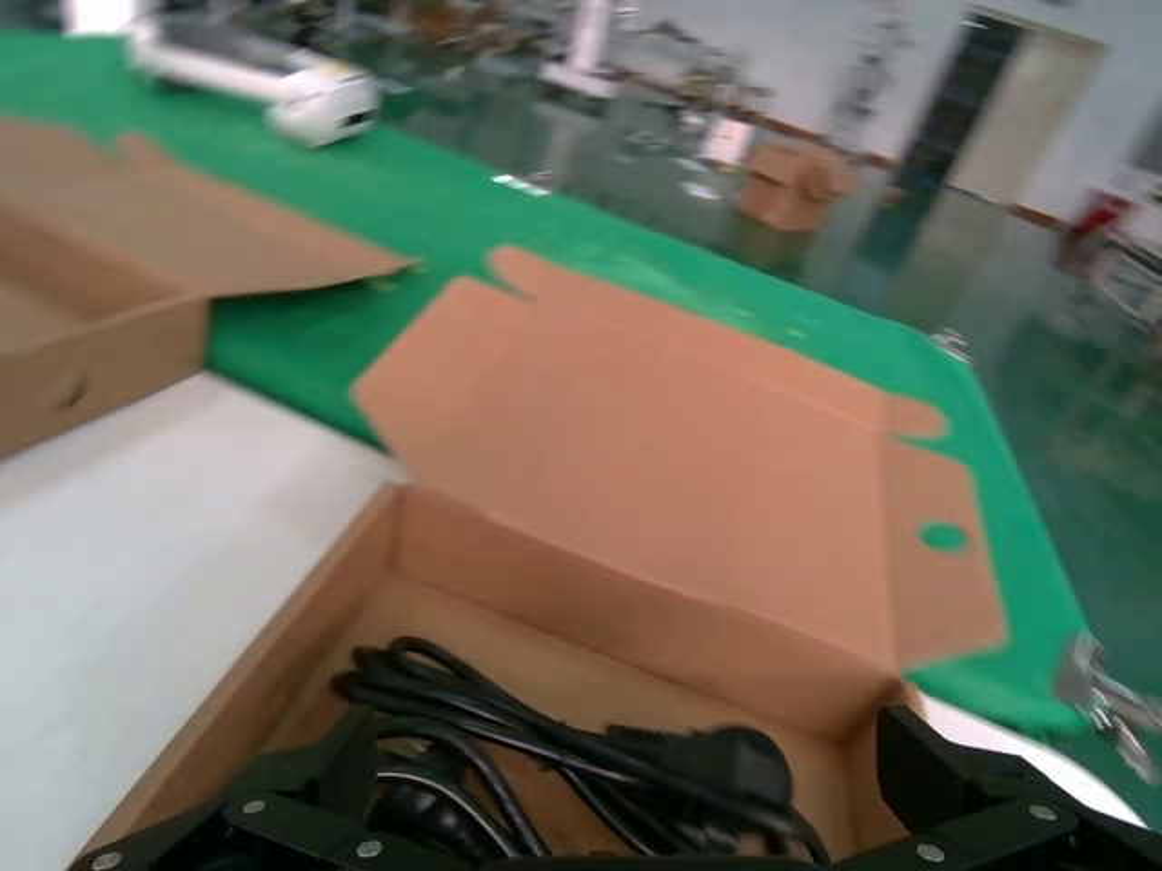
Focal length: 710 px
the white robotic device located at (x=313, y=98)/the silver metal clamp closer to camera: silver metal clamp
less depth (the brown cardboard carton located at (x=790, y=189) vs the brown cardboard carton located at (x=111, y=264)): brown cardboard carton located at (x=111, y=264)
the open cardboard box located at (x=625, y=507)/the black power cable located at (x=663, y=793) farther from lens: open cardboard box
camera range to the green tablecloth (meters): 0.74
